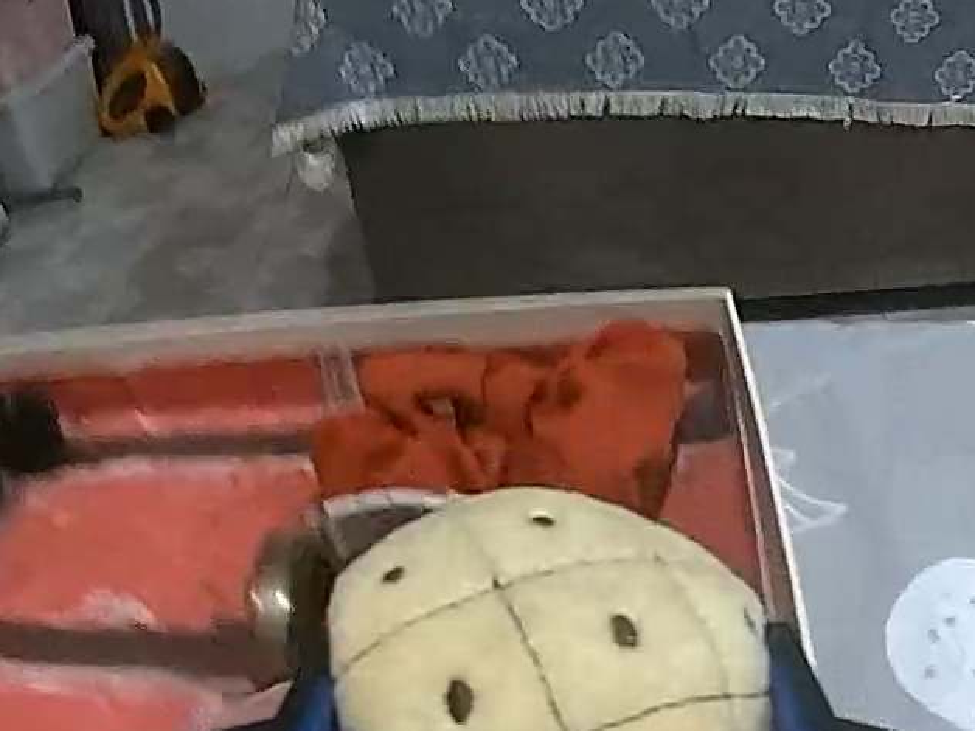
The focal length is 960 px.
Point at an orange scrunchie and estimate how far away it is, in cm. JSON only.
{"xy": [584, 422], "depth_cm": 22.2}
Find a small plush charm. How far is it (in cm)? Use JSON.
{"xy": [548, 675], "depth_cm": 9.9}
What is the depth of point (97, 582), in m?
0.245
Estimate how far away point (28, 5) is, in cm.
234.7
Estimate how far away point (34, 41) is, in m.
2.411
